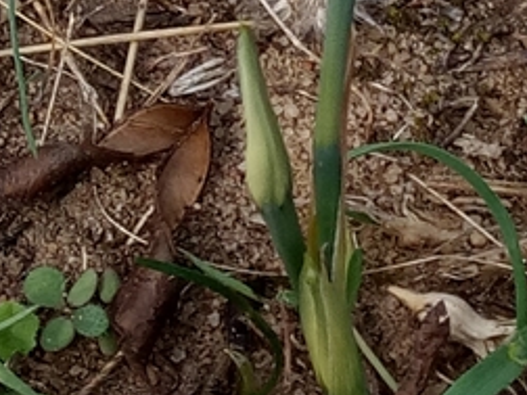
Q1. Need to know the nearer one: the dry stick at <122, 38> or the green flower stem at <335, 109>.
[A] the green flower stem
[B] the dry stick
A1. [A]

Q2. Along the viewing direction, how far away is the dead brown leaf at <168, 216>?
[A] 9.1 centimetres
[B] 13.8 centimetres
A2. [B]

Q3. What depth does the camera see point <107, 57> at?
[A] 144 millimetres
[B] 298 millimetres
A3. [A]

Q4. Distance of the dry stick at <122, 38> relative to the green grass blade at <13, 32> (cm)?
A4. 0.8 centimetres

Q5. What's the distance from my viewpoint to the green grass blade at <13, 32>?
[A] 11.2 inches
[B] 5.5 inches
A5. [B]

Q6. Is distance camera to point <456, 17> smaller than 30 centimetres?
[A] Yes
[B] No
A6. [A]

